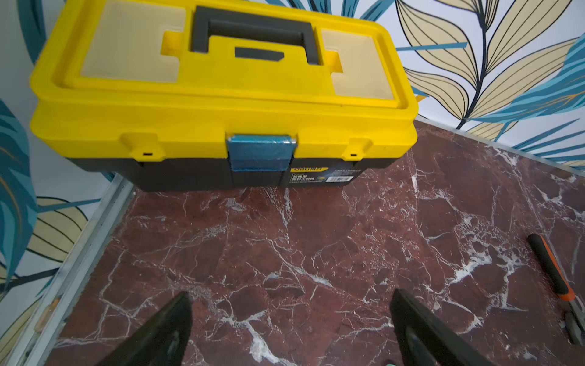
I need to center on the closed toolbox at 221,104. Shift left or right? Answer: left
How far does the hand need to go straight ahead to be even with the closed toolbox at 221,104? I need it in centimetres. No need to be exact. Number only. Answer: 12
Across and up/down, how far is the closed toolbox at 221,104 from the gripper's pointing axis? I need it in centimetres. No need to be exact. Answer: 6 left, 7 up
